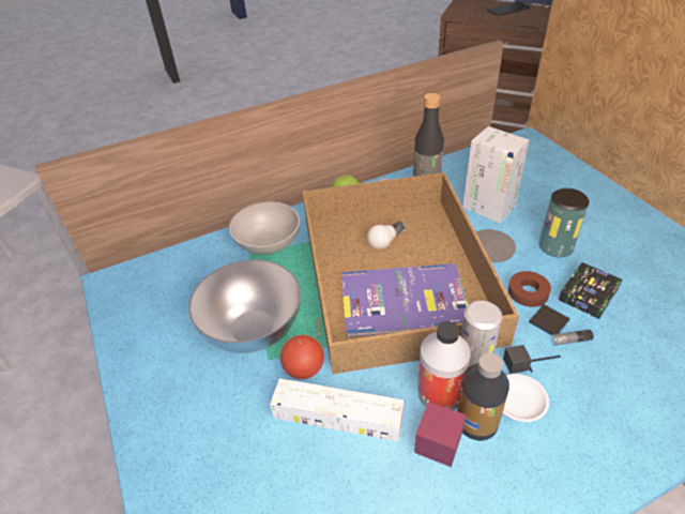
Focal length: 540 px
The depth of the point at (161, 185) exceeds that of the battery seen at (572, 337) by 13.1in.
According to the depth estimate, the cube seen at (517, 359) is 33.0in from the camera.
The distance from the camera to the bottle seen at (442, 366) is 29.1in.
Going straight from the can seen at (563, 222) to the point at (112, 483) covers 49.5in.
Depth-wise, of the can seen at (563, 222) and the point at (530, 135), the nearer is the can seen at (563, 222).
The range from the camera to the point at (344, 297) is 38.4in.
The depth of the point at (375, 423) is 29.9in.
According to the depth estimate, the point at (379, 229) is 41.2in from the camera.
